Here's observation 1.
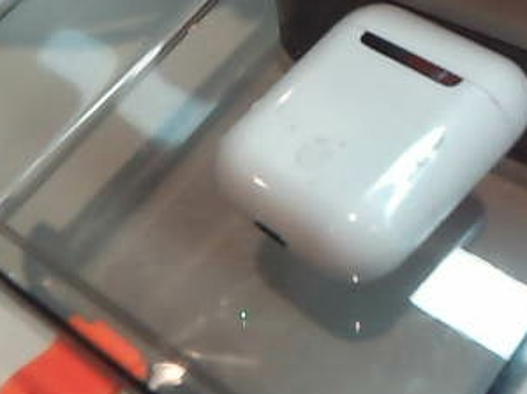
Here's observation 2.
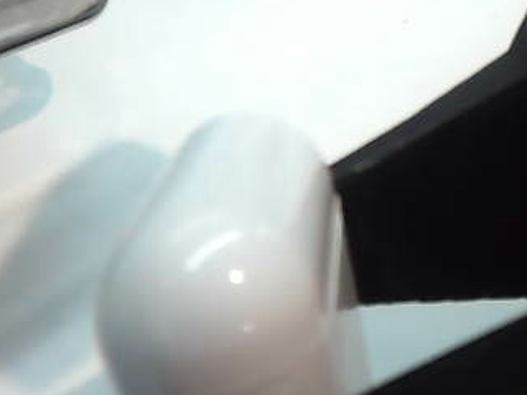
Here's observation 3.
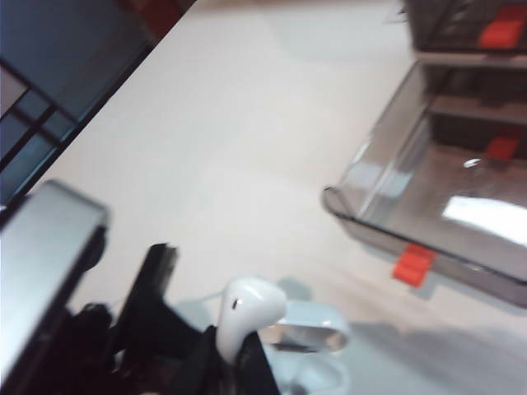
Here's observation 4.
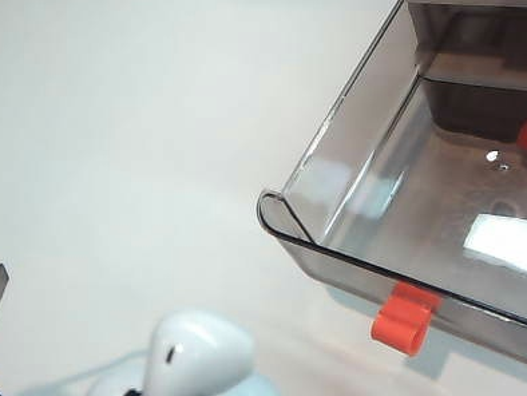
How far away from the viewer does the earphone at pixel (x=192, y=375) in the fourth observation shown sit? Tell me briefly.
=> It's roughly 9.1 cm from the lens.
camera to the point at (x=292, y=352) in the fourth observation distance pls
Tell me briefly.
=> 30.6 cm.
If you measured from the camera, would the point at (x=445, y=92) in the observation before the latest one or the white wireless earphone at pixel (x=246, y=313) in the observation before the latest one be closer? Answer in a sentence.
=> The nearer one is the white wireless earphone at pixel (x=246, y=313) in the observation before the latest one.
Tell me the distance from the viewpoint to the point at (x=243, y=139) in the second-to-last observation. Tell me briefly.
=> I'd estimate 47.3 cm.
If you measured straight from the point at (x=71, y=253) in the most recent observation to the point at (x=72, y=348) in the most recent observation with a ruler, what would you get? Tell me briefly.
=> Straight line: 7.4 cm.
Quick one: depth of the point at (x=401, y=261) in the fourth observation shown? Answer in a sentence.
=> The point at (x=401, y=261) in the fourth observation shown sits about 31.2 cm away.
